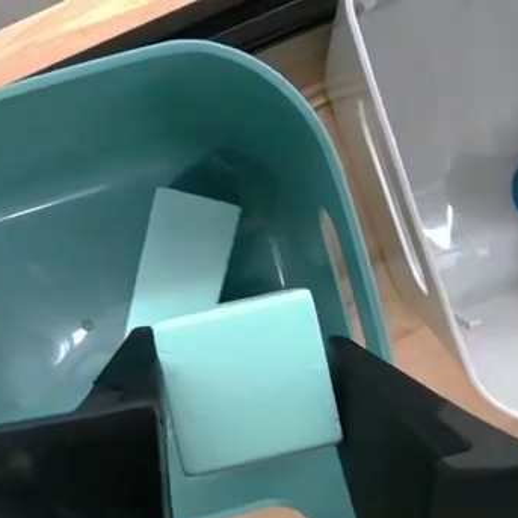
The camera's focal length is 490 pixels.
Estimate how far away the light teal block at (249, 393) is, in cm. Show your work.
True size ≈ 3.0 cm
Opposite edges: (229, 302), (264, 458)
Size in the image = √((264 − 229)² + (458 − 302)²) = 160 px
Distance from the camera = focal length × true size ÷ size in the image = 490 × 3.0 ÷ 160 = 9.2 cm
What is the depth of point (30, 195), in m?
0.188
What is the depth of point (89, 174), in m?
0.187
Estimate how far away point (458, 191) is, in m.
0.192
